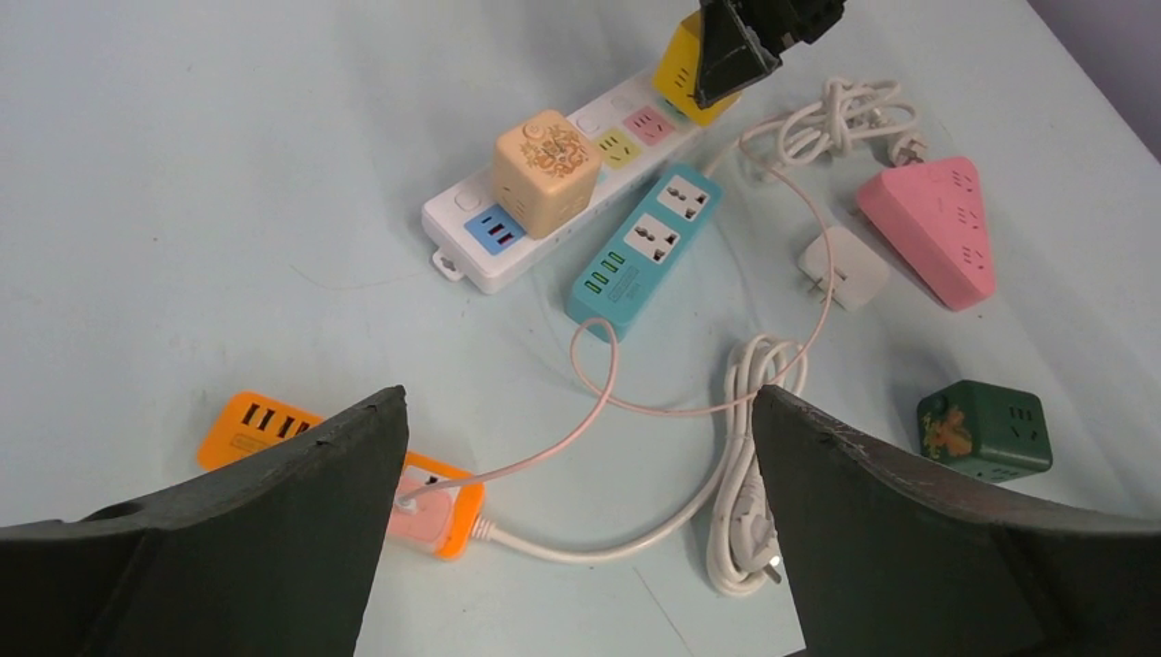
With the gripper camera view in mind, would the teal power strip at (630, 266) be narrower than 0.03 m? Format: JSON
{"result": false}
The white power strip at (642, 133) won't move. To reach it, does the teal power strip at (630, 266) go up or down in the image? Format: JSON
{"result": "up"}
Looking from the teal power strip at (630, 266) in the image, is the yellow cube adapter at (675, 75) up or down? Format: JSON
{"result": "up"}
